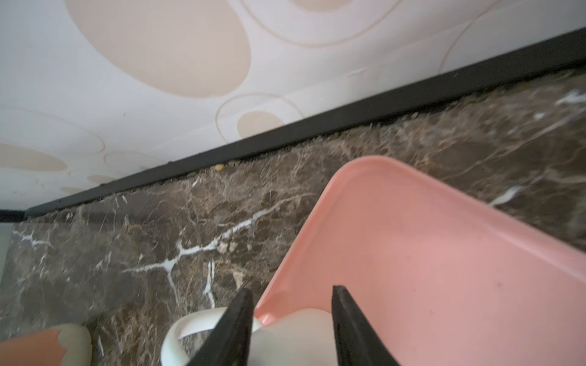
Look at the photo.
1. Looking at this shot, are the fingertips on the left side of the pink plastic tray at (467, 287)? (yes/no)
Yes
2. In comparison with the pink plastic tray at (467, 287), is the handle at (171, 351) positioned left or right in the photo?
Left
3. In the camera image, is the pink plastic tray at (467, 287) up or down from the handle at (171, 351)?
Up
